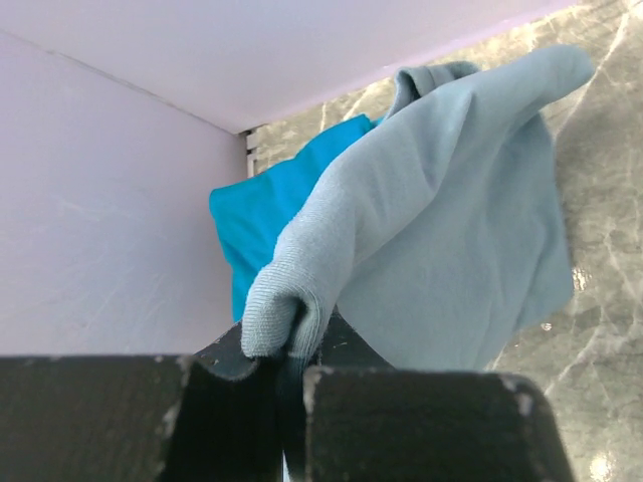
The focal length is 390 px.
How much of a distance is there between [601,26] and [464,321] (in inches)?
11.24

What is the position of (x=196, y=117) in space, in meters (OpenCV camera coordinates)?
(-0.170, -0.173, 0.539)

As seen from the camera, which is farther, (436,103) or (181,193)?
(181,193)

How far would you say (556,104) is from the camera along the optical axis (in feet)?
1.104

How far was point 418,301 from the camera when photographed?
7.96 inches

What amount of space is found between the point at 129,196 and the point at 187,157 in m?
0.105

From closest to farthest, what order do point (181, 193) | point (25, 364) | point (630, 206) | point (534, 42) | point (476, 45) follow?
point (25, 364) < point (630, 206) < point (534, 42) < point (476, 45) < point (181, 193)

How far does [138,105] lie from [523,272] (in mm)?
449

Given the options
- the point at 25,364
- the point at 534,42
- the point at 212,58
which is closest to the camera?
the point at 25,364

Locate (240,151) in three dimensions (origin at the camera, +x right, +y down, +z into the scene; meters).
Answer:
(-0.119, -0.139, 0.590)

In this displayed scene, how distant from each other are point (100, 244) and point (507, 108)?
0.393 m

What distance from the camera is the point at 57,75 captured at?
1.298ft

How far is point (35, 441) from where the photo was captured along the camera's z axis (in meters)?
0.030

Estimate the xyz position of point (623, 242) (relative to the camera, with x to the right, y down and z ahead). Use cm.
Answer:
(23.5, -0.1, 30.1)

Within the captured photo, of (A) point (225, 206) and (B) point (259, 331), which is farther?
(A) point (225, 206)

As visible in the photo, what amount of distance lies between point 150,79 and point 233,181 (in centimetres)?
17.8

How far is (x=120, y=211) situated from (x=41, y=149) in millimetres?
93

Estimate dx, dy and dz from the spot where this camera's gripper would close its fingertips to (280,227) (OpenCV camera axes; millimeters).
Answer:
(-34, -34, 248)

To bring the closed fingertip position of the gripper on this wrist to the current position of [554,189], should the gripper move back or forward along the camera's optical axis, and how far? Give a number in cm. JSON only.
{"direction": "forward", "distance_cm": 15.4}

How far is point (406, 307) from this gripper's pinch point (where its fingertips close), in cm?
6.9

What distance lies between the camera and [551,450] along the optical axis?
1.20 inches

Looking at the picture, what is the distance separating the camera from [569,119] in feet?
1.081

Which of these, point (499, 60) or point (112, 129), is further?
point (112, 129)

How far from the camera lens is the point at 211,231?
0.534 meters

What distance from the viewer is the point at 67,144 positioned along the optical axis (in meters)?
0.396

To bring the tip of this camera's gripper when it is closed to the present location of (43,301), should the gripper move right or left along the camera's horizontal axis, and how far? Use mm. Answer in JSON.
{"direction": "left", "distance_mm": 250}

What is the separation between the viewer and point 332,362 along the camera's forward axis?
2.94 inches
